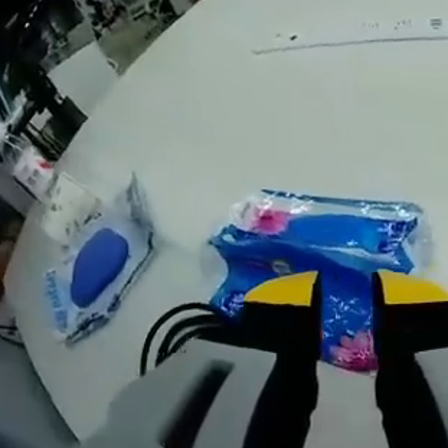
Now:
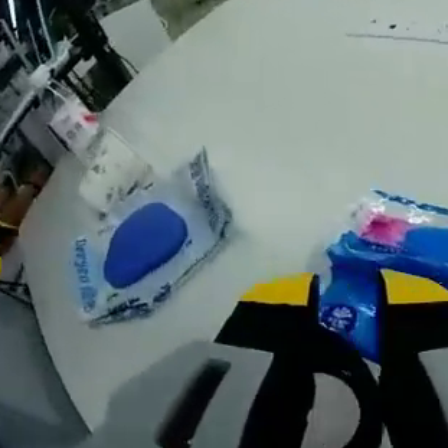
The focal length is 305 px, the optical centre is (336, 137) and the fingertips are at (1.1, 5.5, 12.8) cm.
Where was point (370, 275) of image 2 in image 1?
[256, 263]
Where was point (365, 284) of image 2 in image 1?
[252, 271]
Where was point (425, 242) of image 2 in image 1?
[303, 229]
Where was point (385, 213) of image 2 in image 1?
[271, 208]
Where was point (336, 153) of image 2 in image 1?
[243, 161]
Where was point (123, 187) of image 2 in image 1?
[78, 221]
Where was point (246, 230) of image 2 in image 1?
[169, 238]
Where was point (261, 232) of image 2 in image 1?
[180, 238]
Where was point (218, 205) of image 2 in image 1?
[145, 220]
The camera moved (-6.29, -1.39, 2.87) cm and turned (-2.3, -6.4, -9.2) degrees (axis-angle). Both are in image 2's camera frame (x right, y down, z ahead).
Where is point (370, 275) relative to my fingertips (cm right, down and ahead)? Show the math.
In image 1: (256, 263)
Lens distortion: too large to triangulate
Estimated depth ~ 16.0 cm
Right of the camera ~ 1.9 cm
Down from the camera ~ 7.9 cm
Offset = (right, down, depth) - fingertips = (1.9, 7.9, 16.0) - (1.1, 5.5, 12.8) = (0.8, 2.4, 3.2) cm
Would the fingertips close on that exact spot? no
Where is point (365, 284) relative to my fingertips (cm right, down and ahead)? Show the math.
In image 1: (252, 271)
Lens distortion: too large to triangulate
Estimated depth ~ 15.9 cm
Right of the camera ~ 1.6 cm
Down from the camera ~ 8.4 cm
Offset = (right, down, depth) - fingertips = (1.6, 8.4, 15.9) - (1.1, 5.5, 12.8) = (0.5, 2.9, 3.1) cm
Would the fingertips close on that exact spot? no
